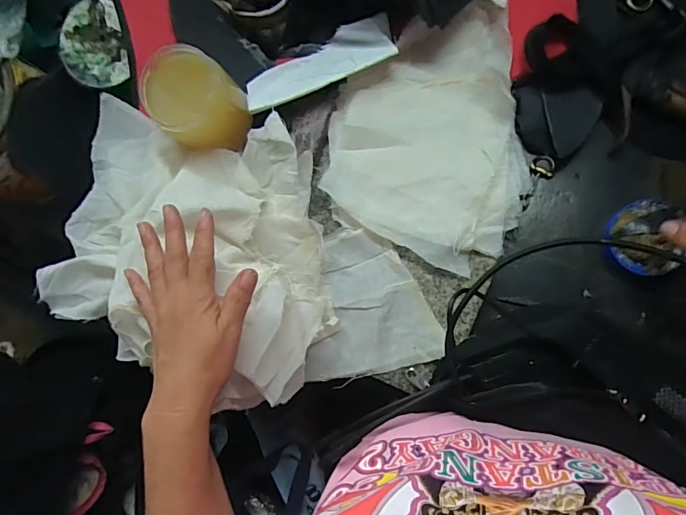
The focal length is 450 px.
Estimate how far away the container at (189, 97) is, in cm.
41.4
